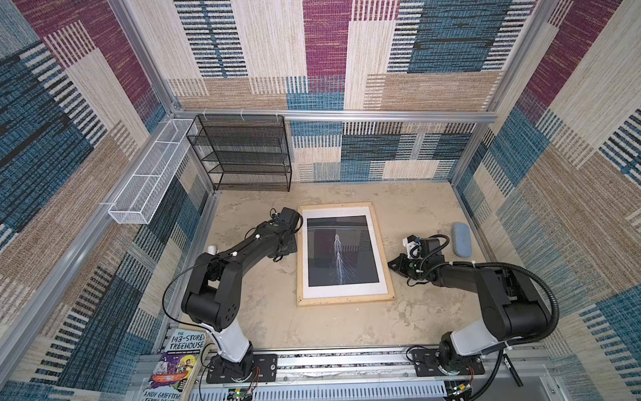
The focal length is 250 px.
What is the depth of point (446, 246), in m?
0.78
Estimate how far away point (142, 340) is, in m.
0.79
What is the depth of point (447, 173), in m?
1.25
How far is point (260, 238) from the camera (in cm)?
61.6
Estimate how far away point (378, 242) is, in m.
1.01
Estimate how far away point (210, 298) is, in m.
0.48
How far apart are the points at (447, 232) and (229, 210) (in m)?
0.95
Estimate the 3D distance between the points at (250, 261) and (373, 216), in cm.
65.7
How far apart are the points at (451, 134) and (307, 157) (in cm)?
63.2
